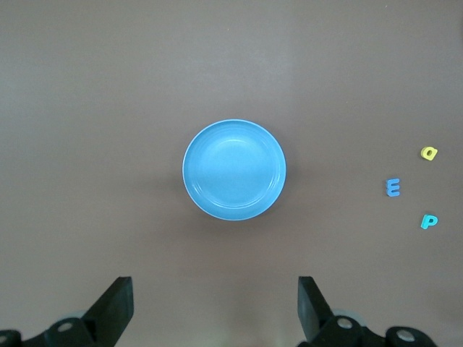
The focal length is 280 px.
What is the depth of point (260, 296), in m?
0.620
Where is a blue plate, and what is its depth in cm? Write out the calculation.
Pixel: (233, 170)
Endpoints: (182, 170), (286, 170)
Size in pixels = 286 - 182 = 104 px
True size ≈ 19.8 cm
Distance from the camera = focal length · true size / size in pixels = 280 · 19.8 / 104 = 53.3 cm
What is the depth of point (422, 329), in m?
0.640
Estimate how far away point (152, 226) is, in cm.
58.5
